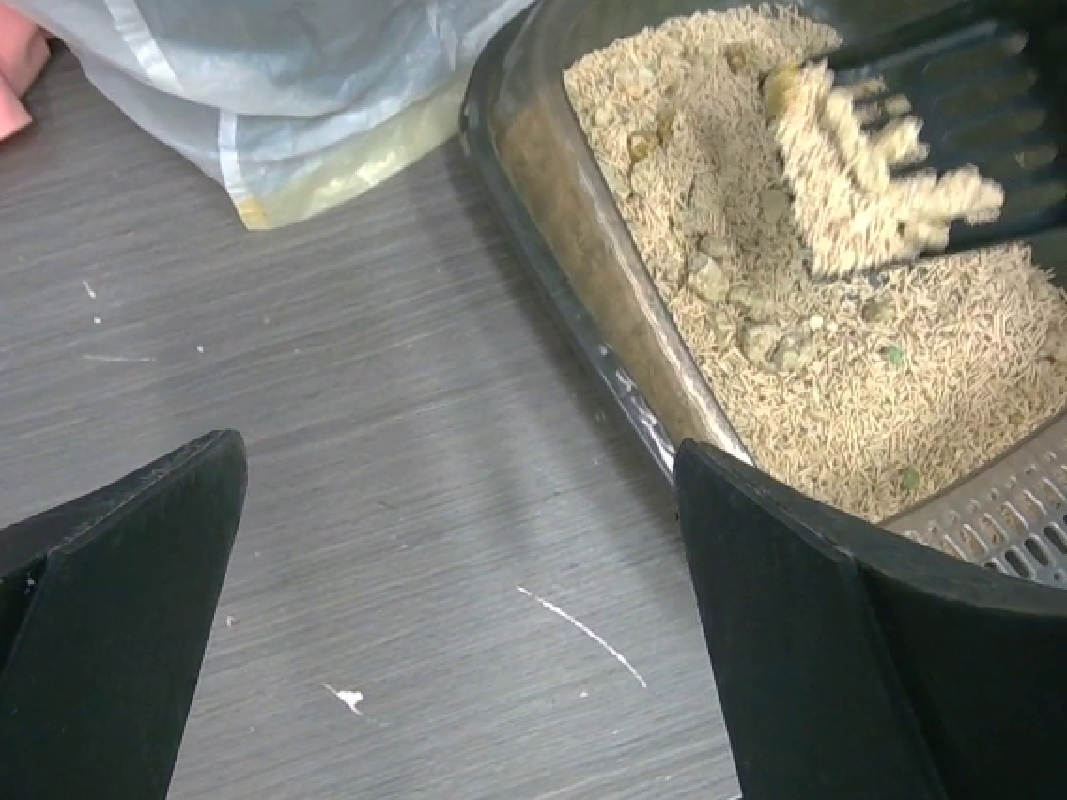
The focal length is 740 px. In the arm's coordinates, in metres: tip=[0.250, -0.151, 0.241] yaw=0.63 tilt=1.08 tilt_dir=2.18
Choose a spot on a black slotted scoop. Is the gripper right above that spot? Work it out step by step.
Black slotted scoop: at (979, 70)
Going straight down, the gripper lands at: (442, 488)
Offset right in the image ≈ 0.210 m
Offset up in the image ≈ 0.161 m
Image right, in the arm's axes = (cos(yaw), sin(yaw)) = (cos(0.63), sin(0.63)) = (0.808, 0.589)
Image up, in the arm's axes = (-sin(yaw), cos(yaw)) = (-0.589, 0.808)
Move = offset right × image right + offset up × image up = 0.210 × (0.808, 0.589) + 0.161 × (-0.589, 0.808) = (0.075, 0.254) m
Goal = tip + move = (0.250, -0.151) + (0.075, 0.254) = (0.325, 0.103) m
Length of the move = √(0.075² + 0.254²) = 0.265 m
Lined up (within 0.02 m)? 0.265 ≥ 0.02, so no
